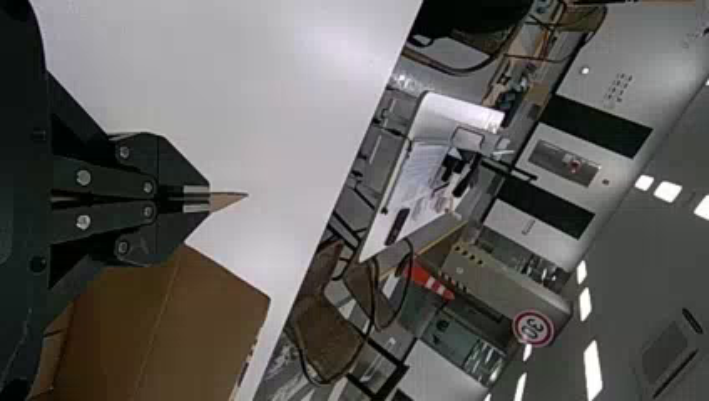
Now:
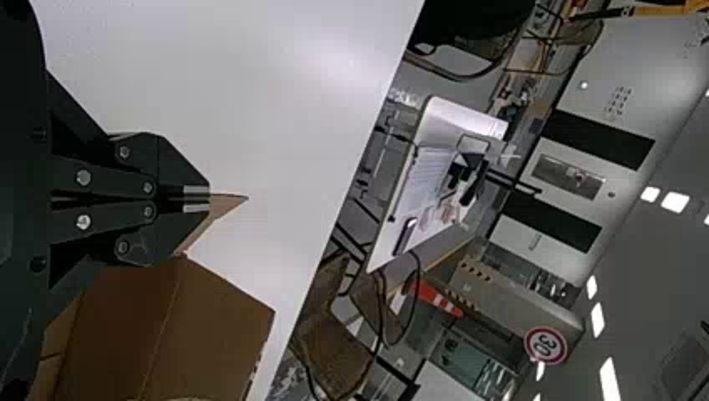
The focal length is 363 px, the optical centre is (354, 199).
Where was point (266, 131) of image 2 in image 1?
[261, 146]
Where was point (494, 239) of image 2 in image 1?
[488, 223]
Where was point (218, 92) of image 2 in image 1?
[214, 115]
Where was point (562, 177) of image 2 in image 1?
[558, 164]
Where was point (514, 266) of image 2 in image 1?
[506, 250]
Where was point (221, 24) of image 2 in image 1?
[218, 53]
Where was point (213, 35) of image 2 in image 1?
[209, 64]
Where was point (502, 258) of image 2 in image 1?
[495, 242]
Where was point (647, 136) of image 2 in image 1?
[645, 124]
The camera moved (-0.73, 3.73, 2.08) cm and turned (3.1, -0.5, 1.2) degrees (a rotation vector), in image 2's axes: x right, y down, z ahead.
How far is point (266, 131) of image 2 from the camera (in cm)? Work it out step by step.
Same point in image 1: (261, 146)
Lens distortion: small
Without the rotation = (261, 146) rotated by (-3.1, 0.5, -1.2) degrees = (264, 168)
Parallax in y = 168 - 131 = 37 px
Pixels from centre = 168 - 199 = -31 px
Depth = (focal length · move down - pixels from centre · move ahead) / parallax = (363 · 3.73 - (-31) · 2.08) / 37 = (1353.99 - (-64.48)) / 37 = 1418.47 / 37 = 38.3 cm
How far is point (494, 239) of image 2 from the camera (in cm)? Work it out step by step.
Same point in image 1: (488, 223)
Lens distortion: small
Without the rotation = (488, 223) rotated by (-3.1, 0.5, -1.2) degrees = (493, 240)
Parallax in x = 493 - 494 = -1 px, too small to triangulate
Estimated depth ≈ 814.7 cm
